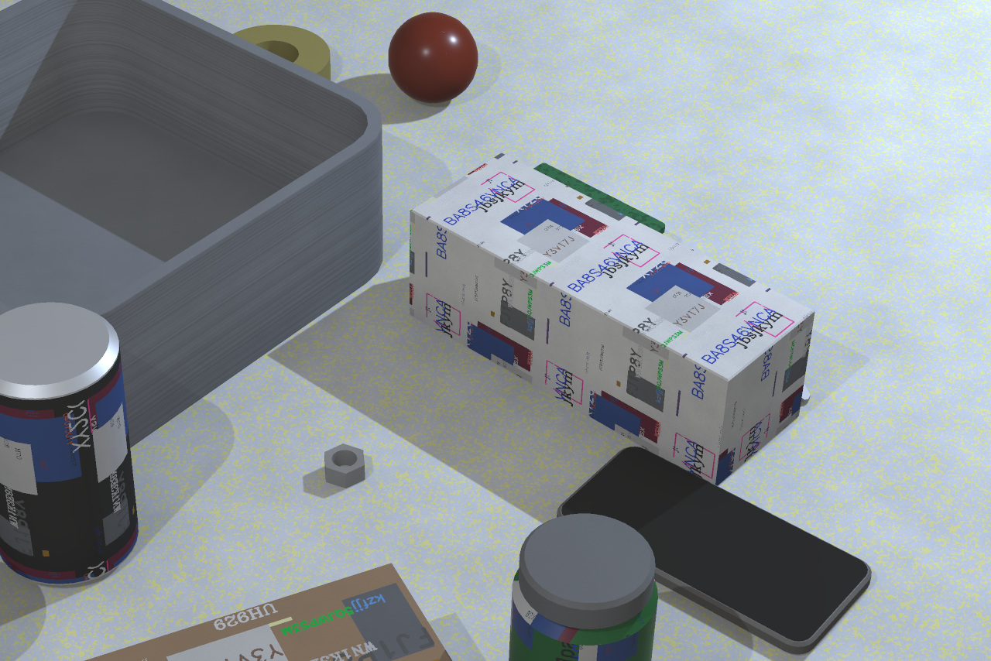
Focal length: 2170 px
the phone located at 726,549 or pixel 259,95 nearer camera	The phone located at 726,549.
the box located at 609,316 depth estimate	1.064 m.
the ball located at 433,57 depth from viewpoint	1.299 m.
distance the ball located at 433,57 to the box located at 609,316	0.297 m.
measured depth of the jar located at 584,593	0.874 m.
the jar located at 584,593 → the phone located at 726,549 length	0.170 m.
less depth (pixel 773,437 vs pixel 312,63)	Pixel 773,437.
